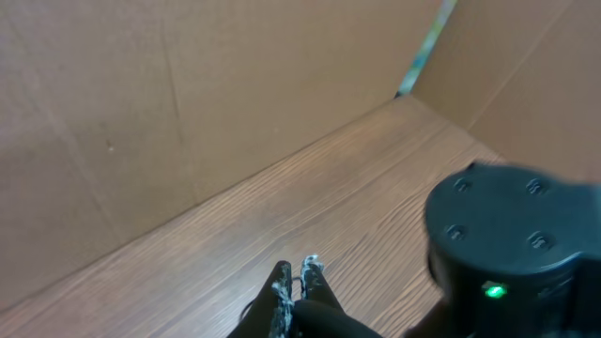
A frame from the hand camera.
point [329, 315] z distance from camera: 6.1 cm
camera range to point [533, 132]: 77.0 cm
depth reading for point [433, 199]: 14.0 cm
